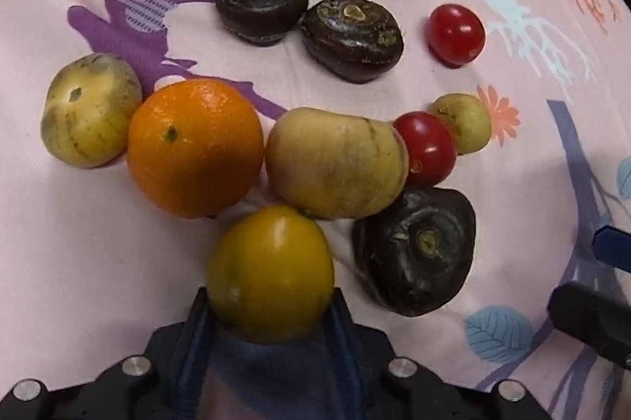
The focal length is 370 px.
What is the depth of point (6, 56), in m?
0.14
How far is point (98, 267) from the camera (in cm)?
12.4
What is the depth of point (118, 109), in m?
0.11
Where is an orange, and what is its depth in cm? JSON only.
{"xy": [195, 152], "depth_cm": 10.4}
